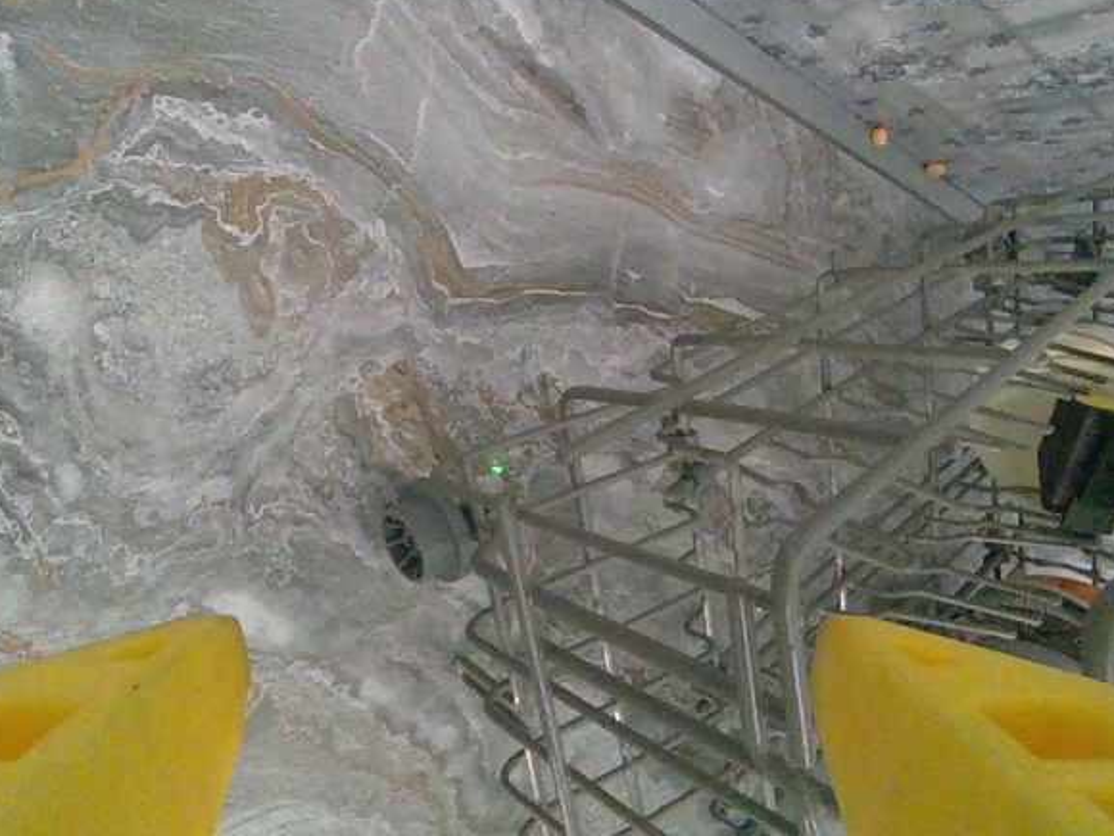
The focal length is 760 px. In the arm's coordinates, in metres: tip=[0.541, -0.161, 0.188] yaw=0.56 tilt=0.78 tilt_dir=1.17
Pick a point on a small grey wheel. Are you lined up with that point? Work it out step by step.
Small grey wheel: pixel (427, 535)
Going straight down, the gripper lands at: (177, 484)
Gap right in the picture ~ 0.066 m
Gap up in the picture ~ -0.019 m
Picture right, in the arm's axes = (cos(yaw), sin(yaw)) = (cos(0.56), sin(0.56)) = (0.847, 0.531)
Picture up, in the arm's axes = (-sin(yaw), cos(yaw)) = (-0.531, 0.847)
Move = gap right * picture right + gap up * picture up = 0.066 * (0.847, 0.531) + (-0.019) * (-0.531, 0.847) = (0.066, 0.019) m
New position = tip + move = (0.541, -0.161) + (0.066, 0.019) = (0.607, -0.142) m
Distance to move = sqrt(0.066**2 + 0.019**2) = 0.069 m
Lined up (within 0.02 m)? 0.069 >= 0.02, so no
